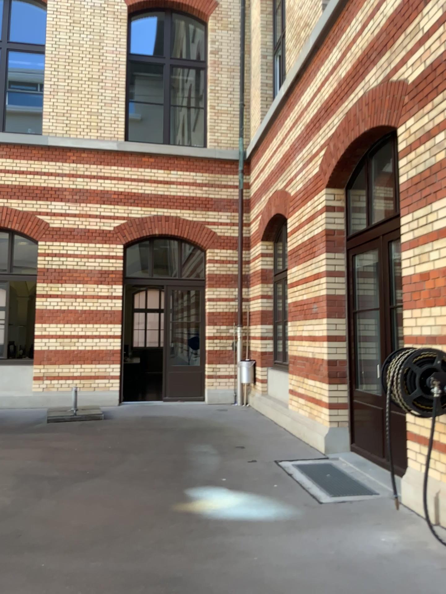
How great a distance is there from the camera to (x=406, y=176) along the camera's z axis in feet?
13.3

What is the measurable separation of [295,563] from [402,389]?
50.3 inches

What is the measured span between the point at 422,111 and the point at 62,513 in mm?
4179

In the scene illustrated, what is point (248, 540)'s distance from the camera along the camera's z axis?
3.25 metres

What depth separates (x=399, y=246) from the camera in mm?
4168

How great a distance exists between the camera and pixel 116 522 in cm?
361

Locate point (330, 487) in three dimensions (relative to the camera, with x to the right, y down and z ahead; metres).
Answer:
(0.93, 1.68, 4.30)

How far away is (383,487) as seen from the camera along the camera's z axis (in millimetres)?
4293

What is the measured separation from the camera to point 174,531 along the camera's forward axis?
11.2 ft

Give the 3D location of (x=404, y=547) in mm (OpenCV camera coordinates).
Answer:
(1134, 1589, 3100)

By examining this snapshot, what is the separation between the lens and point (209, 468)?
16.1 ft

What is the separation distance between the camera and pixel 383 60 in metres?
4.55

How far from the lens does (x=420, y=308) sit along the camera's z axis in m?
3.95

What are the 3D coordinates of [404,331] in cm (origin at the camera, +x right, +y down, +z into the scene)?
(152, 31, 415)
